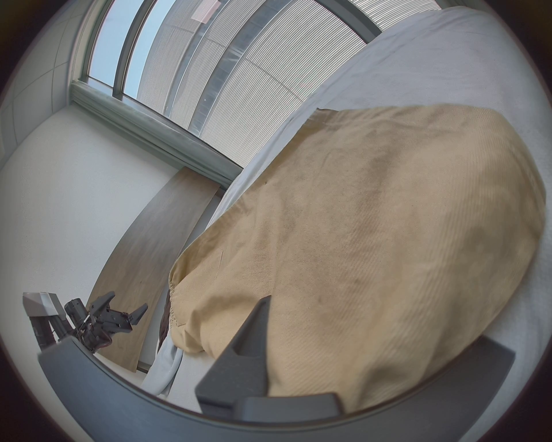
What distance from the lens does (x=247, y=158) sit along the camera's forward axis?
3.795 ft

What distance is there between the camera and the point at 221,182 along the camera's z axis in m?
1.279

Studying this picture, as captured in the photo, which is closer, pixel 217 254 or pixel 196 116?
pixel 217 254

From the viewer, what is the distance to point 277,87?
29.65 inches

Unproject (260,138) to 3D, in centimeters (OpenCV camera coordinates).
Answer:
(-11.0, -62.7, 103.7)

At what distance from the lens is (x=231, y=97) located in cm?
83.7

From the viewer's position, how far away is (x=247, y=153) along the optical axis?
44.95 inches

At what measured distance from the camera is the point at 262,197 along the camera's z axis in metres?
0.203

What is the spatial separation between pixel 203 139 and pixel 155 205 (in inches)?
26.34

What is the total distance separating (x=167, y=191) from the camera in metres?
0.990

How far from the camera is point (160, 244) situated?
0.804 meters

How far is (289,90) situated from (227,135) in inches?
22.71

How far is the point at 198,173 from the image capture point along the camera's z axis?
123.2cm

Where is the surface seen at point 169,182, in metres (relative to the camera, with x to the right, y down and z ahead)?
(-0.861, -0.317, 1.029)

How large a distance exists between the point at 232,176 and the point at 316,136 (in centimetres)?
116.5

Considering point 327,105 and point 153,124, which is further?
point 153,124

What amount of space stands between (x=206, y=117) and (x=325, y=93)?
1034 millimetres

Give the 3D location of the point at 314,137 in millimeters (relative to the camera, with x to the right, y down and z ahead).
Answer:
(52, -112, 179)

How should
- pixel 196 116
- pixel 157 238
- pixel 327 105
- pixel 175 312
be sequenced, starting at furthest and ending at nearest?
pixel 196 116
pixel 157 238
pixel 327 105
pixel 175 312

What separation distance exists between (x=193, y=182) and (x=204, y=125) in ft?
1.589

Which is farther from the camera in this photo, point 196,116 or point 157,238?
point 196,116

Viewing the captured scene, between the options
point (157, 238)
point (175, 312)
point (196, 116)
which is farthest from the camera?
point (196, 116)

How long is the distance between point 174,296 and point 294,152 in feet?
1.042
